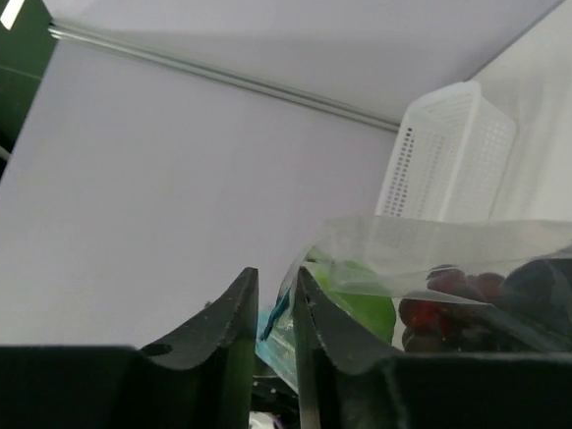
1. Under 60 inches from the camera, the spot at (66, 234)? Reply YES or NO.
YES.
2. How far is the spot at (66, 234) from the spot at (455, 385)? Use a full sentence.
As the crow flies, the spot at (66, 234) to the spot at (455, 385) is 37.9 inches.
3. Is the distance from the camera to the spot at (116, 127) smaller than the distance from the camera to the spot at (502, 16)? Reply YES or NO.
NO.
